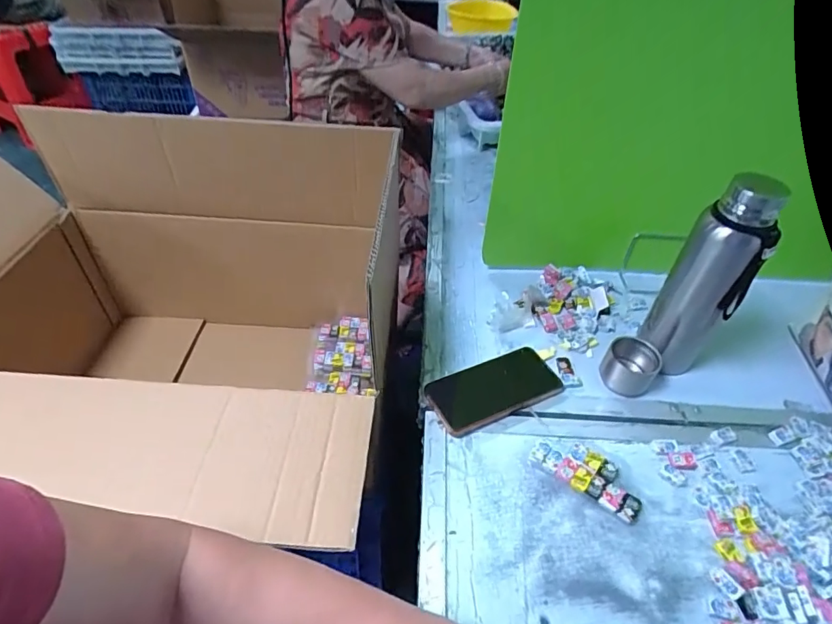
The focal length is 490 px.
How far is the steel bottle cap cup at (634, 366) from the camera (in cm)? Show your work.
Edge pixels: (643, 340), (615, 393)
Actual size ≈ 7.7 cm
Apparent size = √((643 - 615)² + (393 - 340)²) = 60 px
Distance = focal length × actual size / apparent size = 490 × 7.7 / 60 = 62.9 cm
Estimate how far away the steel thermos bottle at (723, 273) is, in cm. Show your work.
Edge pixels: (782, 181), (661, 373)
Actual size ≈ 27.2 cm
Apparent size = √((782 - 661)² + (373 - 181)²) = 227 px
Distance = focal length × actual size / apparent size = 490 × 27.2 / 227 = 58.7 cm
